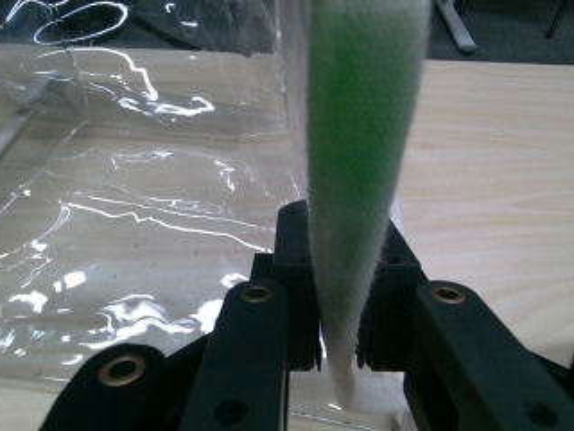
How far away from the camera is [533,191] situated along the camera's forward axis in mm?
262

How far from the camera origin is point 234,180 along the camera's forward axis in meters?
0.243

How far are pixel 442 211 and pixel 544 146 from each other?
0.404ft

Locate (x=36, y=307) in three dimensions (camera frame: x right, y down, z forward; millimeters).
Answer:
(-117, 43, 184)

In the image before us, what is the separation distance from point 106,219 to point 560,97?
37.8 cm

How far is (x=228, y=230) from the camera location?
0.219m

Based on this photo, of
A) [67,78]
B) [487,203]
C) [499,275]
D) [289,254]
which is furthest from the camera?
[67,78]

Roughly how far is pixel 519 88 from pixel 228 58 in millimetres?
256

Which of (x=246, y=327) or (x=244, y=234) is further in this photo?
(x=244, y=234)

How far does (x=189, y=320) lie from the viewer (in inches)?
7.37

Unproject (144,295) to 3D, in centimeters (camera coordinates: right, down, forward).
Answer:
(-7.0, 3.9, 19.2)

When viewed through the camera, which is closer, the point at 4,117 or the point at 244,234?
the point at 244,234

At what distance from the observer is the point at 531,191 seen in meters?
0.262

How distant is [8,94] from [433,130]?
0.305 metres

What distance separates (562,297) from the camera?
21.3cm

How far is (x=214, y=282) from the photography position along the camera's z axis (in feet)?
0.655

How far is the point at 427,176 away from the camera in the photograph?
261 mm
